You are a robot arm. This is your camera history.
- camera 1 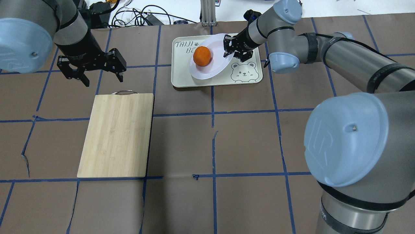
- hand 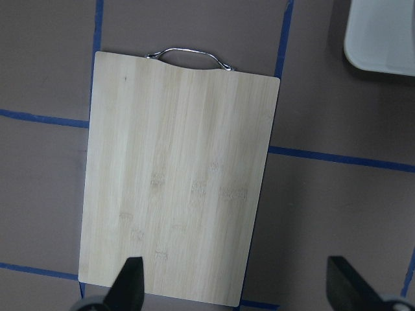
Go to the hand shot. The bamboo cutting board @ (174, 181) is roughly 24.0 cm across.
